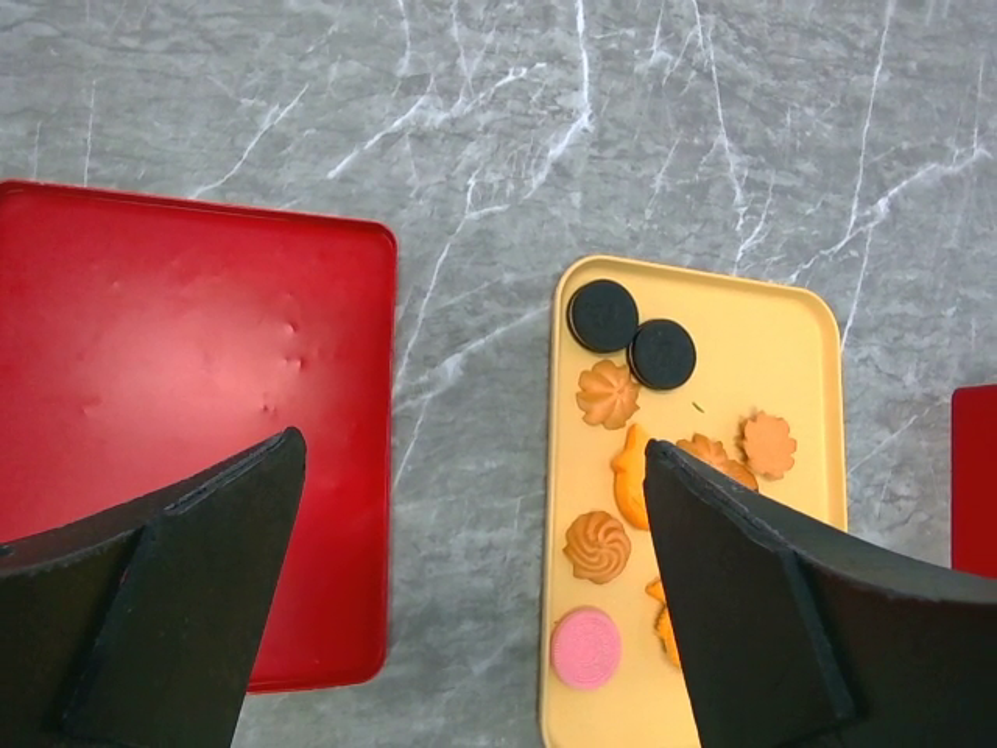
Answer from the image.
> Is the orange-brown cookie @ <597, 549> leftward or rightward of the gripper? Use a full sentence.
The side of the gripper that the orange-brown cookie @ <597, 549> is on is the right.
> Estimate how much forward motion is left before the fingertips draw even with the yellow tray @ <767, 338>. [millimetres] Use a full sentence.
The forward distance from the fingertips along the gripper's axis to the yellow tray @ <767, 338> is 213mm.
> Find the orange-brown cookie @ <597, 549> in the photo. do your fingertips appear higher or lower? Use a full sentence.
In the photo, the fingertips appear higher than the orange-brown cookie @ <597, 549>.
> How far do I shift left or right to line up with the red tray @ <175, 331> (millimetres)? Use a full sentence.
Measured sideways from the fingers, the position of the red tray @ <175, 331> is 162mm to the left.
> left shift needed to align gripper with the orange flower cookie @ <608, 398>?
no
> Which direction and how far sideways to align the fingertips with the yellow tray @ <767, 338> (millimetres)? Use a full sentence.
With respect to the gripper tips, the lateral displacement of the yellow tray @ <767, 338> is 193mm to the right.
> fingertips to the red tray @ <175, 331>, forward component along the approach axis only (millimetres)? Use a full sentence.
Ignoring sideways offset, the red tray @ <175, 331> is ahead of the fingertips along the tool axis by 135mm.
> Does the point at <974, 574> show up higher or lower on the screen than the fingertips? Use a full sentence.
The point at <974, 574> is lower in the photo.
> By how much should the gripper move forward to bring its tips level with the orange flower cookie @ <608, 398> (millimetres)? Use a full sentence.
The fingertips would draw level with the orange flower cookie @ <608, 398> after a forward move of 147mm.
